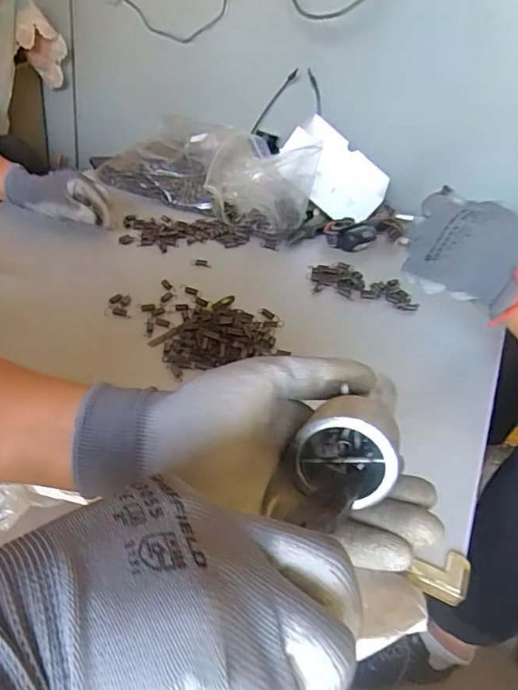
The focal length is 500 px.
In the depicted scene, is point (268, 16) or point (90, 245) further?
point (268, 16)

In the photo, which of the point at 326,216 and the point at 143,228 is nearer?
the point at 143,228

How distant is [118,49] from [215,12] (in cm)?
21.1

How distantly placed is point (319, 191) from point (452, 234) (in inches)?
18.28

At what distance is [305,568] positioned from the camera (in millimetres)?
145

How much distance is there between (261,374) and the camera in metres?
0.260

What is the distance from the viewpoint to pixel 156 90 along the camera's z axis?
3.632ft

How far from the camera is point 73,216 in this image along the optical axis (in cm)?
76.3

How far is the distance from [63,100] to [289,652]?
128.0 centimetres

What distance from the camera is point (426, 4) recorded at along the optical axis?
0.883 meters

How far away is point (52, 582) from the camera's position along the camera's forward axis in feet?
0.359

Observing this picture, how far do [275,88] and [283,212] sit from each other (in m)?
0.316

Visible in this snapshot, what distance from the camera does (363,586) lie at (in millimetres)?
388

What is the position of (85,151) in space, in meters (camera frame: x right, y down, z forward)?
(-0.421, -0.421, 1.193)

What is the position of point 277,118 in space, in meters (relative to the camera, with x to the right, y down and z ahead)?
(0.006, -0.399, 1.059)

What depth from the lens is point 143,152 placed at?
944 mm

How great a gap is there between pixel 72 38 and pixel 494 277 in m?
1.005

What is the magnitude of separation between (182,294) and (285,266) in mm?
198

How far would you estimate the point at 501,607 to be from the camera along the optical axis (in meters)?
0.540

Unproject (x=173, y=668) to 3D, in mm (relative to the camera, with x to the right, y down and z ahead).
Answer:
(-20, 74, 99)
